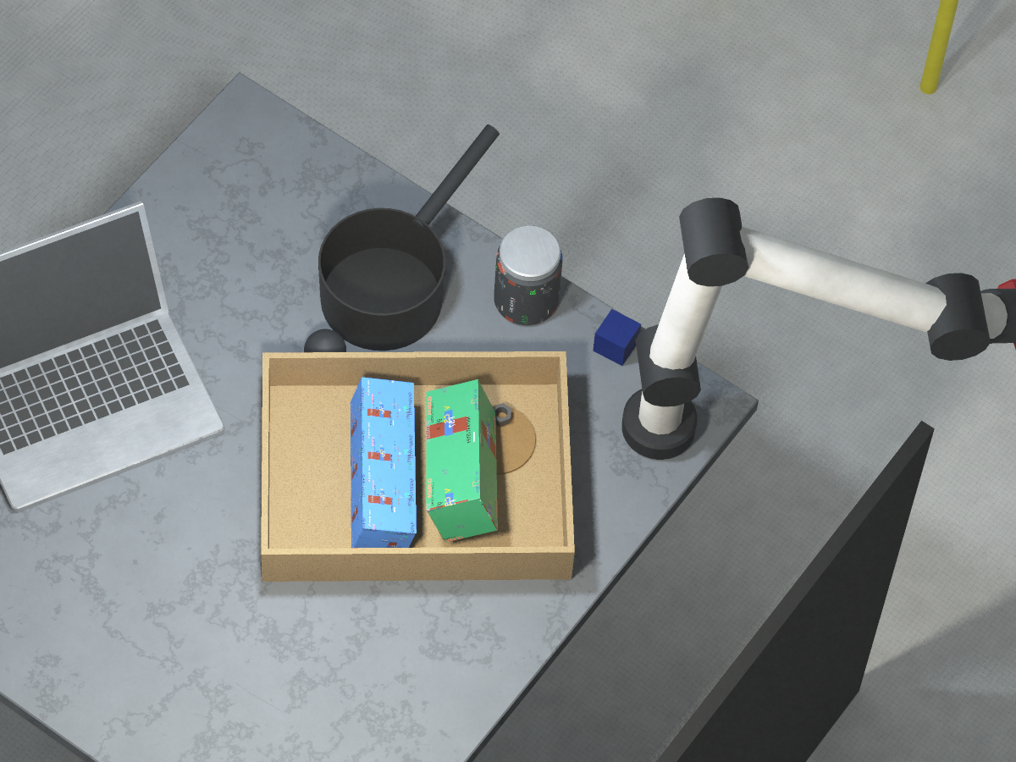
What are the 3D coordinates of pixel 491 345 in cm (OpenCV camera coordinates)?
(-2.2, -4.8, 477.6)

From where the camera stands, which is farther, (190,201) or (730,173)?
(730,173)

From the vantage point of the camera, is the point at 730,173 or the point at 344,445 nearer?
the point at 344,445

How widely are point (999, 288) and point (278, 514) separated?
38.46 inches

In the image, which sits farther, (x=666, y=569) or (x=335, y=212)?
(x=666, y=569)

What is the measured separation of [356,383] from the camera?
15.513ft

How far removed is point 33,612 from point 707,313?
3.101 feet

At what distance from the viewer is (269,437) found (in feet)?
15.349

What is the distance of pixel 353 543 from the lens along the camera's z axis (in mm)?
4579

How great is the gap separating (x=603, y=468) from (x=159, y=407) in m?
0.592

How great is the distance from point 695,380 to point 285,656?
24.86 inches

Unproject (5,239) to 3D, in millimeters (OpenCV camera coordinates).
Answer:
(-787, -222, 5551)

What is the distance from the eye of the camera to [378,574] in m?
4.572

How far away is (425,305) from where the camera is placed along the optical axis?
4704mm

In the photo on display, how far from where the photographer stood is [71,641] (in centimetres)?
452.6

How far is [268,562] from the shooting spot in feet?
14.880

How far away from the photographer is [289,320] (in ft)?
15.692
